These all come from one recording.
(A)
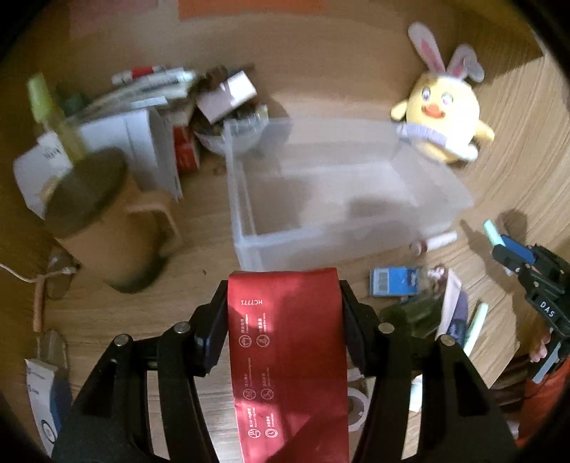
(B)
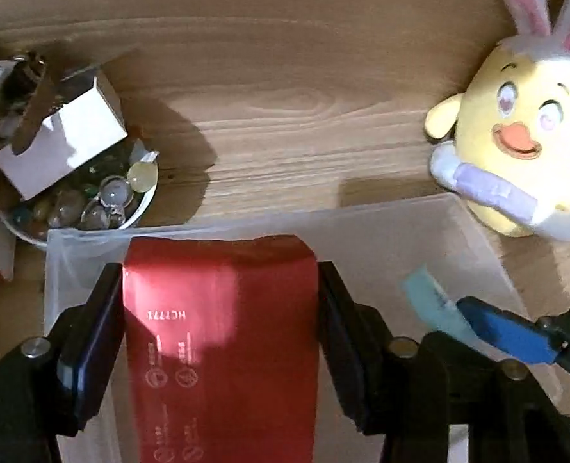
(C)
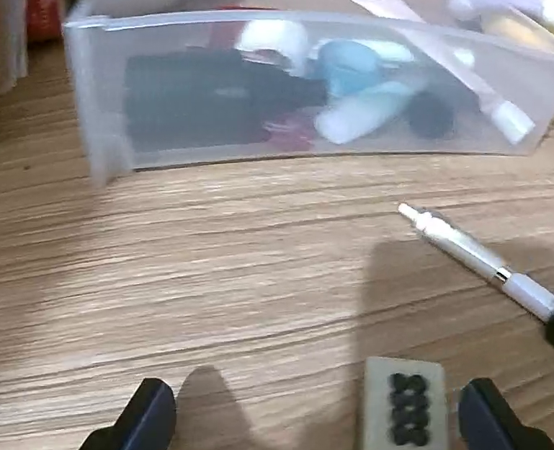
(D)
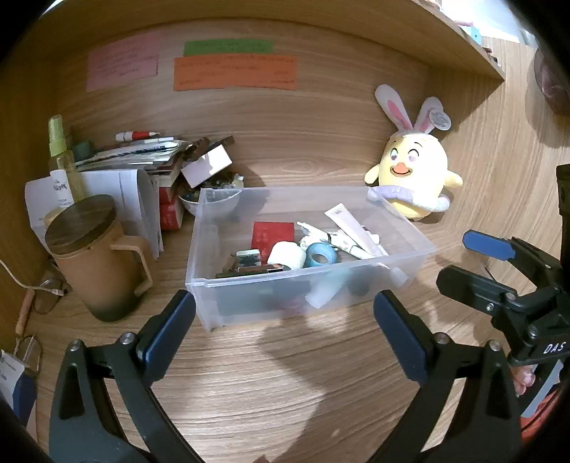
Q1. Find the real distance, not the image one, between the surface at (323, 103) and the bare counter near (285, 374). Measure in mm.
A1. 415 millimetres

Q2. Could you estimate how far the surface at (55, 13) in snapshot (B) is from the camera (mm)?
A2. 179 millimetres

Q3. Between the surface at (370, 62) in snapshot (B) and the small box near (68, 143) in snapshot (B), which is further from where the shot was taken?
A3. the surface at (370, 62) in snapshot (B)

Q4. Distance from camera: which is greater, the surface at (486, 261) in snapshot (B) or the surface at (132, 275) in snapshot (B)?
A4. the surface at (486, 261) in snapshot (B)

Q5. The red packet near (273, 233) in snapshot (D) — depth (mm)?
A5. 285 millimetres

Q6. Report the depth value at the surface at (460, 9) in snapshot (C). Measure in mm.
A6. 296 millimetres

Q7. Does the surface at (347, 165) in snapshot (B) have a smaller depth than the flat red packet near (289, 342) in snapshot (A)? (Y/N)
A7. N

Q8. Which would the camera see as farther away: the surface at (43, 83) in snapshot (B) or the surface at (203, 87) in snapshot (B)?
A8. the surface at (203, 87) in snapshot (B)

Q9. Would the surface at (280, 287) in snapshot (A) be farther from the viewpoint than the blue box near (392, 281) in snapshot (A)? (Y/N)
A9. N

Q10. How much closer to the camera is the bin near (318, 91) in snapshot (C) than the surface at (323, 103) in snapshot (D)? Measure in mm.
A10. 168 millimetres

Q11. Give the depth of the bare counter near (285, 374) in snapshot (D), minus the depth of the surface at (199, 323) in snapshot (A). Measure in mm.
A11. 86 millimetres

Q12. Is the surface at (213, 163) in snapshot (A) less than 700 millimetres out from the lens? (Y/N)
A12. Y

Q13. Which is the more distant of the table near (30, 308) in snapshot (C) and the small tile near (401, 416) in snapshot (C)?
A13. the table

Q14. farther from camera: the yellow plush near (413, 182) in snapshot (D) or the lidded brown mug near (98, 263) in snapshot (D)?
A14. the yellow plush

